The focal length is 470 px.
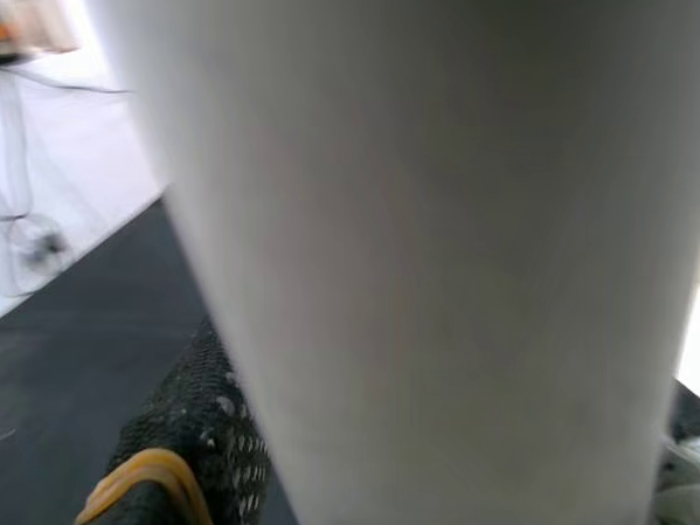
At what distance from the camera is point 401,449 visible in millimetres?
60

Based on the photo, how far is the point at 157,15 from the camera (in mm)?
70

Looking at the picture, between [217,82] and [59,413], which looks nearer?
[217,82]

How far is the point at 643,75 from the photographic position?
0.044 meters

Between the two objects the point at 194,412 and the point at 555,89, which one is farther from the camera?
the point at 194,412

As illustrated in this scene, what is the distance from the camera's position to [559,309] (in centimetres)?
5.1

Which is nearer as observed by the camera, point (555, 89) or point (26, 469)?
point (555, 89)

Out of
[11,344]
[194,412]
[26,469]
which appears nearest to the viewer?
[194,412]

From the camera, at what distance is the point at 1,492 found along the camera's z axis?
0.242 metres

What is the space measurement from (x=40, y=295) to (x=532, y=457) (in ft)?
1.486

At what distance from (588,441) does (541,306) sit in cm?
2.0

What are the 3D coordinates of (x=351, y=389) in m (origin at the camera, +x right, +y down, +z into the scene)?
(0.000, 0.015, 0.057)

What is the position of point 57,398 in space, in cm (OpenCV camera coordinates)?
(-18.2, 8.4, 29.5)

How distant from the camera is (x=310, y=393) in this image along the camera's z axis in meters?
0.061

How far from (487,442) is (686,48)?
0.154 feet

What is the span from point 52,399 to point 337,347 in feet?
1.021

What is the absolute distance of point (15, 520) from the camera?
0.747 ft

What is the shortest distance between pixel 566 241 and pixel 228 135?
36mm

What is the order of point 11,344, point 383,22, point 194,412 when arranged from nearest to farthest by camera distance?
point 383,22
point 194,412
point 11,344

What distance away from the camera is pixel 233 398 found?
6.7cm

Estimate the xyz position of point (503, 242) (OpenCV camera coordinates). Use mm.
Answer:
(15, -2, 47)

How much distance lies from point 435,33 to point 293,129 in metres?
0.016

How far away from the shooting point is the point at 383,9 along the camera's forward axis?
0.041 metres
